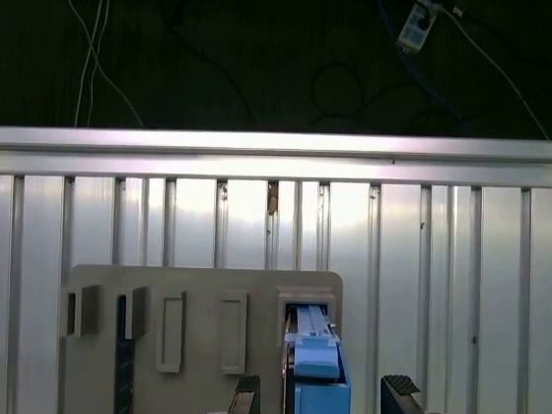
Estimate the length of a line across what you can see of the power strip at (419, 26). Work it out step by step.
Actual size ≈ 7.2 cm
Opposite edges: (407, 21), (429, 31)
Size in pixels = √((429 - 407)² + (31 - 21)²) = 24 px
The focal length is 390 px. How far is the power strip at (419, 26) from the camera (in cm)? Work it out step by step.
Distance from the camera = focal length · actual size / size in pixels = 390 · 7.2 / 24 = 117.0 cm
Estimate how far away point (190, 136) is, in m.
0.305
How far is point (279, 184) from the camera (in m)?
0.306
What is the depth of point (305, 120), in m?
1.143
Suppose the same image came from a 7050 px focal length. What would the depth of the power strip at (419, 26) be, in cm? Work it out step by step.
Distance from the camera = focal length · actual size / size in pixels = 7050 · 7.2 / 24 = 2115.0 cm
